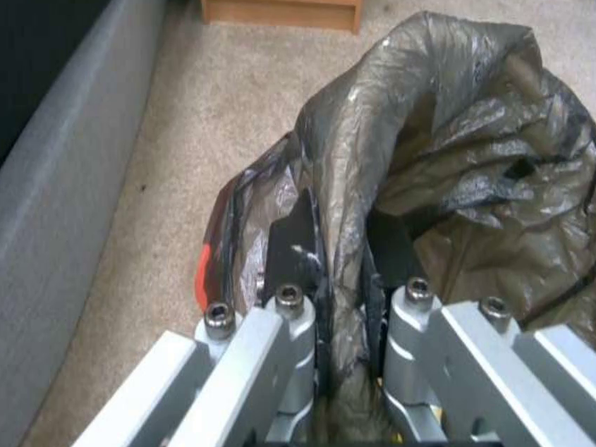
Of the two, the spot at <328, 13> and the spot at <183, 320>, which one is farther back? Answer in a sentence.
In this photo, of the spot at <328, 13> and the spot at <183, 320>, the more distant one is the spot at <328, 13>.
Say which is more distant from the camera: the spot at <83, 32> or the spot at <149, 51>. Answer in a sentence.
Of the spot at <83, 32> and the spot at <149, 51>, the more distant from the viewpoint is the spot at <149, 51>.
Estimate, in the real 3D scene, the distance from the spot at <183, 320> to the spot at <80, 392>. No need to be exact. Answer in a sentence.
The spot at <80, 392> lies at a distance from the spot at <183, 320> of about 6 in.
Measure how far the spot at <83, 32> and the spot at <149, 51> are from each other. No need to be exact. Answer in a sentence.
The straight-line distance between the spot at <83, 32> and the spot at <149, 51> is 10 in.
